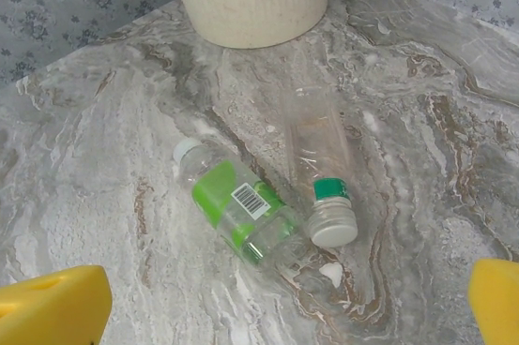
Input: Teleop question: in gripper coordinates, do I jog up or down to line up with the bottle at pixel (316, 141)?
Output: down
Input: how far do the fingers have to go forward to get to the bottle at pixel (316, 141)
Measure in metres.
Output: 0.298 m
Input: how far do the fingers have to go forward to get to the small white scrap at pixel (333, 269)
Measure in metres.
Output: 0.169 m
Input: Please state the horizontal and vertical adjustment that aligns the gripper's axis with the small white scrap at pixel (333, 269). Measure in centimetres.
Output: 4.1 cm to the right and 16.3 cm down
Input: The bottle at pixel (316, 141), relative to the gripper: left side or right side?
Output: right
